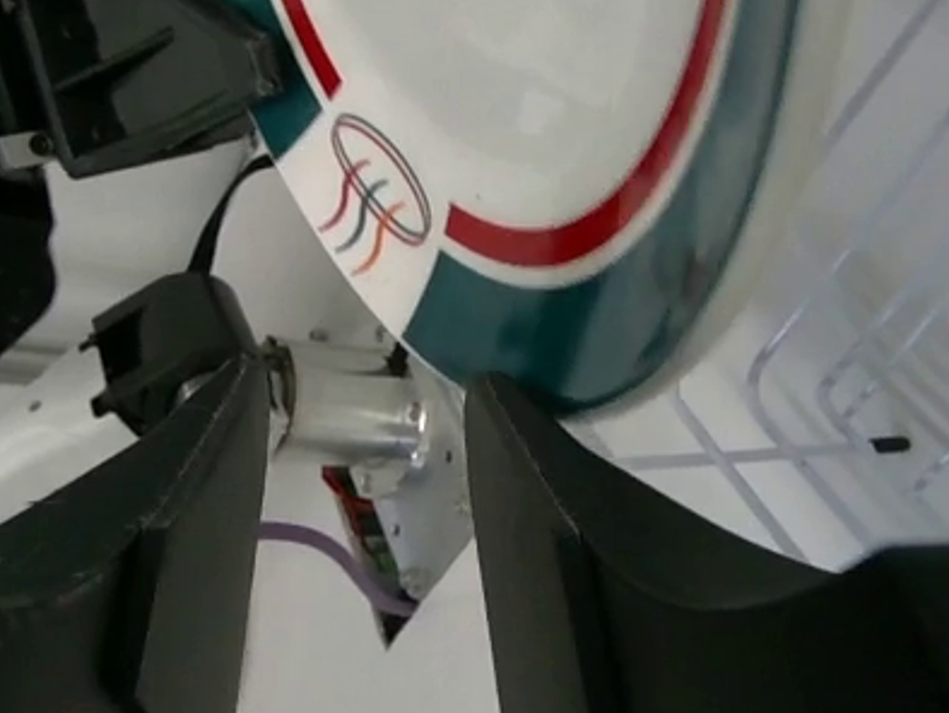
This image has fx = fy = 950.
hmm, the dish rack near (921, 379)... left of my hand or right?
right
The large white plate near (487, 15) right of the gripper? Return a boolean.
true
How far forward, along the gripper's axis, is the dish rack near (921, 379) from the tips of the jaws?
about 7.9 cm
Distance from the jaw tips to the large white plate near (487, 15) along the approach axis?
about 5.4 cm
